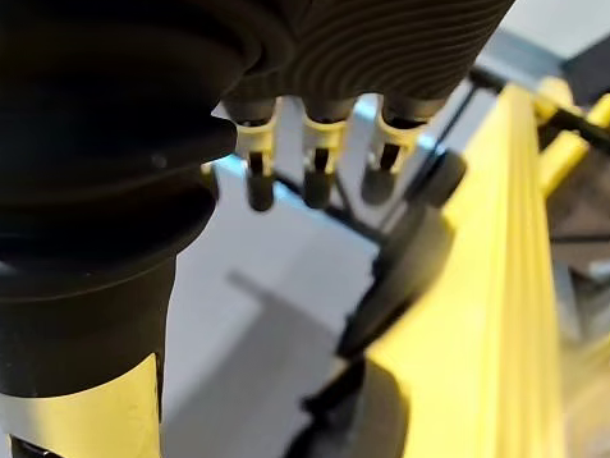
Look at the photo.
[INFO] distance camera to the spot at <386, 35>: 3.4 inches.
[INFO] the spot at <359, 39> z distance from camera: 3.5 inches.
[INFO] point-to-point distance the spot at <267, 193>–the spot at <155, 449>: 4.5 inches.
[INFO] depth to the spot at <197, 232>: 2.8 inches.
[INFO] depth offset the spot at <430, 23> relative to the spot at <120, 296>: 0.8 inches.
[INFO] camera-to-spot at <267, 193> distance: 7.0 inches.
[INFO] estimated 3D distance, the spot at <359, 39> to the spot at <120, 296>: 2.9 inches.
